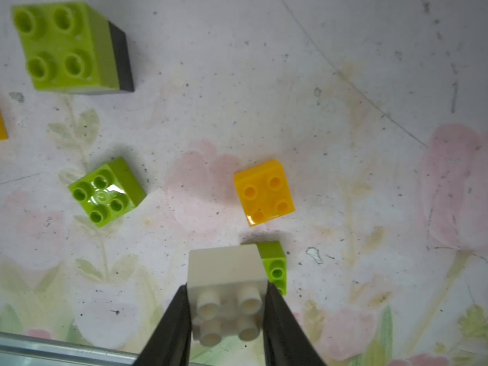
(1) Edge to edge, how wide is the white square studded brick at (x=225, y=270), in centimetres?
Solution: approximately 3.2 cm
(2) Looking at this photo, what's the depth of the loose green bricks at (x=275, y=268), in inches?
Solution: approximately 5.6 in
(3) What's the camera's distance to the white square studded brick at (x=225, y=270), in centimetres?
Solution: approximately 8.8 cm
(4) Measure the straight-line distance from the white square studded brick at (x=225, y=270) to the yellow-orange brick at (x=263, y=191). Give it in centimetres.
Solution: approximately 5.7 cm
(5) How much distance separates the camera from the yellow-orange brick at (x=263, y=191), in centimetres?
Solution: approximately 13.0 cm
